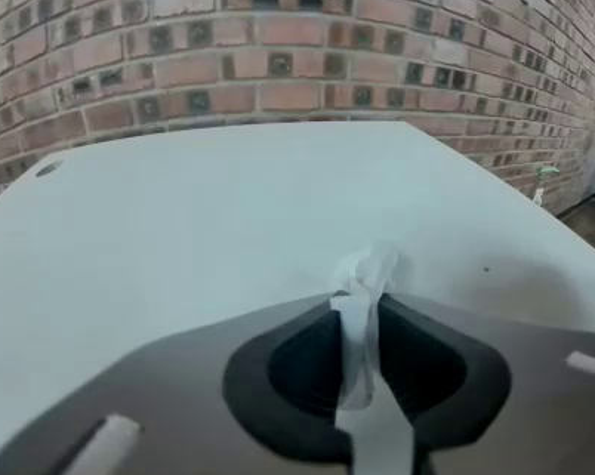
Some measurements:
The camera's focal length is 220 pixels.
**Question:** Point (202,222) is less than 44 centimetres from camera, true?
**Answer:** Yes

**Question:** What's the camera's distance to point (387,305)?
**Answer:** 9 centimetres

**Question:** Is point (533,215) nearer the camera than point (364,107) is?
**Answer:** Yes

**Question:** What's the distance to point (450,175) from the camera position?
**Answer:** 23 centimetres

**Question:** how far away is point (533,215) from point (487,21)
**Answer:** 52 centimetres

